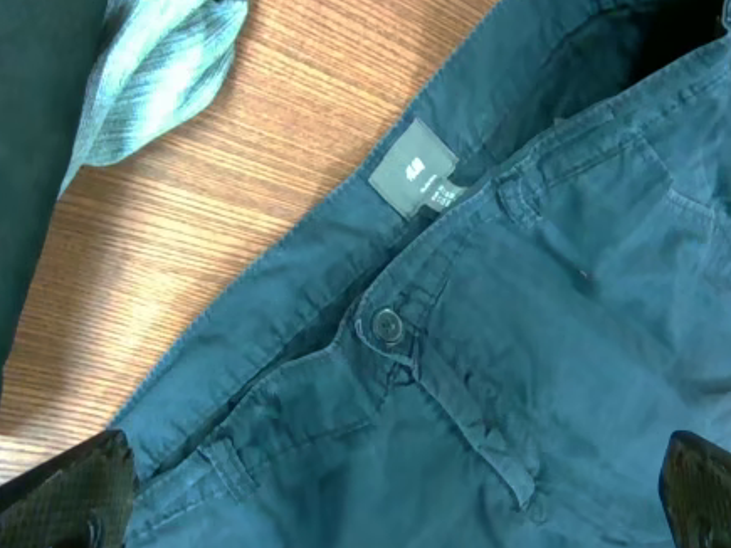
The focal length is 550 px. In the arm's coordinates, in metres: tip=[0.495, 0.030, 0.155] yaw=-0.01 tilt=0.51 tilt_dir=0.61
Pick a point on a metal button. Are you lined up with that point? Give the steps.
Metal button: at (389, 328)
Spot straight below the gripper: (250, 284)
Offset right in the image ≈ 0.055 m
Offset up in the image ≈ -0.019 m
Image right, in the arm's axes = (cos(yaw), sin(yaw)) = (cos(-0.01), sin(-0.01)) = (1.000, -0.010)
Image up, in the arm's axes = (-sin(yaw), cos(yaw)) = (0.010, 1.000)
Move = offset right × image right + offset up × image up = 0.055 × (1.000, -0.010) + (-0.019) × (0.010, 1.000) = (0.055, -0.020) m
Target = tip + move = (0.495, 0.030) + (0.055, -0.020) = (0.550, 0.010) m
Length of the move = √(0.055² + (-0.020)²) = 0.059 m
Lined up (within 0.02 m)? 0.059 ≥ 0.02, so no
